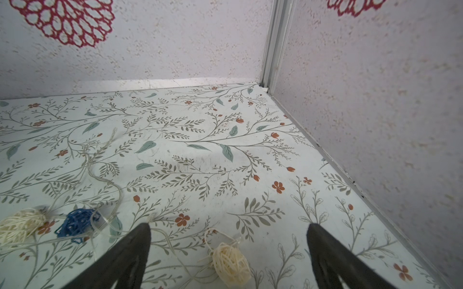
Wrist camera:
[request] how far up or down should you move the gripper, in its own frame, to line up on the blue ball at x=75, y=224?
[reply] Down: 4.7 cm
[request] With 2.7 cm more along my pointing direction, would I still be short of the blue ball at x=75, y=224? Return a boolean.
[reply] True
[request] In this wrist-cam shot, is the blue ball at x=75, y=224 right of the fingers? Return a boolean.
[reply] False
